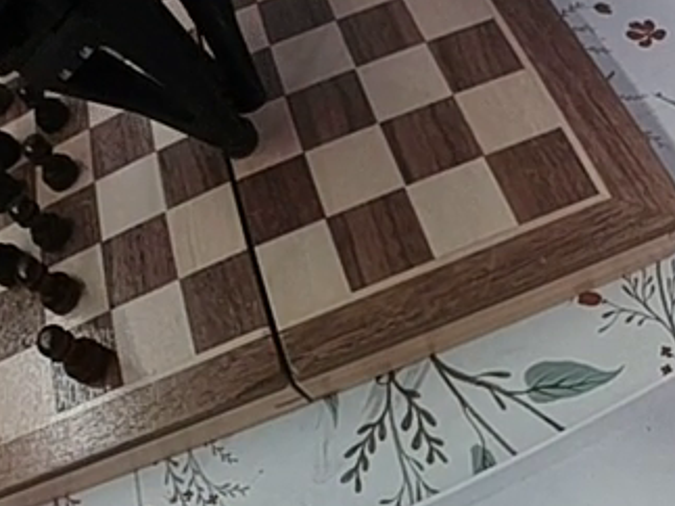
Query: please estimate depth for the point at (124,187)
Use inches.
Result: 11.0 in.
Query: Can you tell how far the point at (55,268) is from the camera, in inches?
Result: 10.7 in.
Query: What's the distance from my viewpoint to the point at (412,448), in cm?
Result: 23.1 cm.
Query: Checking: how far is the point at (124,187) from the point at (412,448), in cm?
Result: 15.2 cm.
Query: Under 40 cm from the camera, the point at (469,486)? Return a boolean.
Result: True
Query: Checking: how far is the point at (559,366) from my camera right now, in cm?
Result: 23.0 cm.
